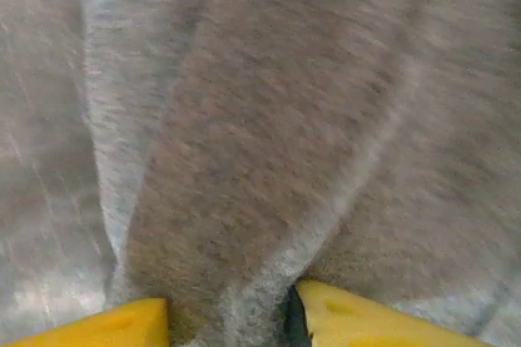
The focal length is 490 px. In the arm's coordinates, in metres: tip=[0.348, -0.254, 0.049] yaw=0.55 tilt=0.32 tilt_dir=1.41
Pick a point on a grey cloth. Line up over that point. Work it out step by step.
Grey cloth: pixel (356, 34)
Where the gripper would land: (217, 284)
Offset right in the picture ≈ 0.033 m
Offset up in the picture ≈ 0.050 m
Picture right, in the arm's axes = (cos(yaw), sin(yaw)) = (cos(0.55), sin(0.55)) = (0.853, 0.523)
Picture up, in the arm's axes = (-sin(yaw), cos(yaw)) = (-0.523, 0.853)
Move = offset right × picture right + offset up × picture up = 0.033 × (0.853, 0.523) + 0.050 × (-0.523, 0.853) = (0.002, 0.060) m
Target = tip + move = (0.348, -0.254) + (0.002, 0.060) = (0.350, -0.194) m
Distance to move = √(0.002² + 0.060²) = 0.060 m
Lined up before the move (within 0.02 m)? 0.060 ≥ 0.02, so no
